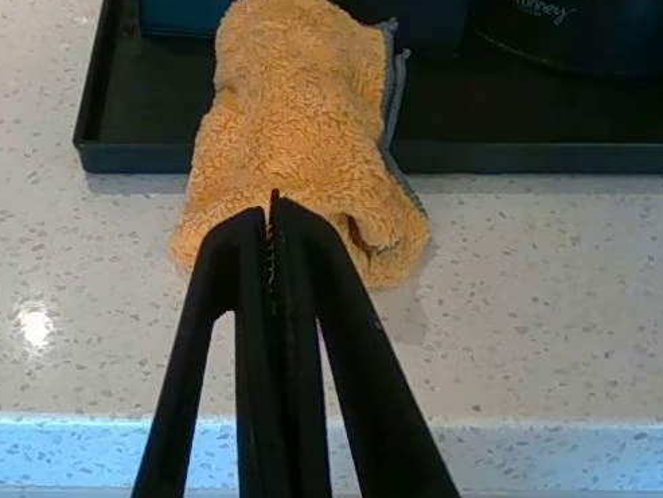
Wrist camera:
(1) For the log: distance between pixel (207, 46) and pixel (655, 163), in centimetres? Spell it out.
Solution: Twenty-one centimetres
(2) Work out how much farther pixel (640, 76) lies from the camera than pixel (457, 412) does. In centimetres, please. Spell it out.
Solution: Fifteen centimetres
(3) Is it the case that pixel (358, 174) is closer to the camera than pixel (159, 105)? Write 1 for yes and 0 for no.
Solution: 1
